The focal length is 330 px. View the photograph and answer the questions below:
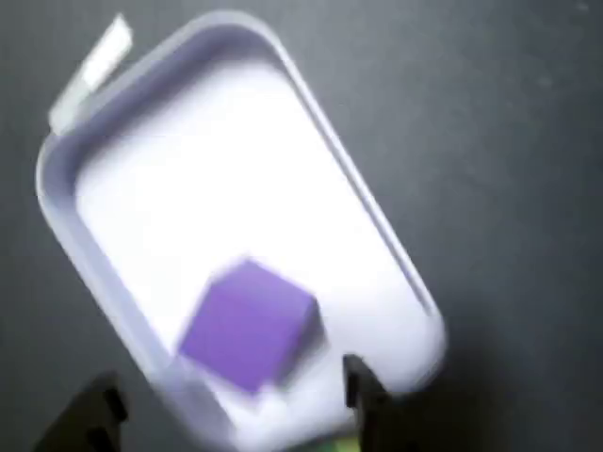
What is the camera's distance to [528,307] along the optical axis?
0.10 m

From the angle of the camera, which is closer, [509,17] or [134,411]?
[509,17]

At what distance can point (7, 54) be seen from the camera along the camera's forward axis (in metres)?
0.12

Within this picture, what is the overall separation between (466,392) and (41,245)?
16.5 centimetres

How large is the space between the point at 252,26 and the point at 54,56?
0.256 ft

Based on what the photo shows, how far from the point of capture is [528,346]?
10.4 centimetres

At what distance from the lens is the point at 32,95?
0.12 metres

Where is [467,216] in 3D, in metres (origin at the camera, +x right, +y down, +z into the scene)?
(0.051, -0.004, 0.099)

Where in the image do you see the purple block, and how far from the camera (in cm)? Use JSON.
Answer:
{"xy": [251, 323], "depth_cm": 9.1}

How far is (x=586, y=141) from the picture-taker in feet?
0.31

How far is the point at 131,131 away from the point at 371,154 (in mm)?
85

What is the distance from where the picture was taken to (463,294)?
102 mm

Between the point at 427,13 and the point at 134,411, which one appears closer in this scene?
the point at 427,13

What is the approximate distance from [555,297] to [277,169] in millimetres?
96

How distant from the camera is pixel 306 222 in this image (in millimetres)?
112

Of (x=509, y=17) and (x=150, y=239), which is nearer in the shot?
(x=509, y=17)

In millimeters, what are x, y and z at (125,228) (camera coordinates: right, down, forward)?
(-65, -1, 123)

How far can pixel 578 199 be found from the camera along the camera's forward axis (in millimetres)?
95
